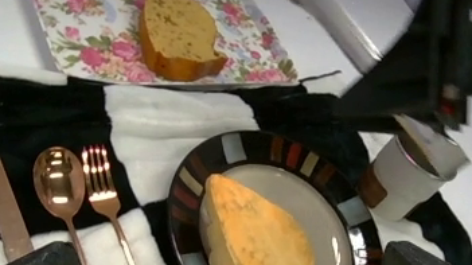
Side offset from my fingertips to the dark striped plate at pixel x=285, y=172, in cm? Right: 4.4 cm.
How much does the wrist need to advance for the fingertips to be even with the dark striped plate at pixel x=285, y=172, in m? 0.267 m.
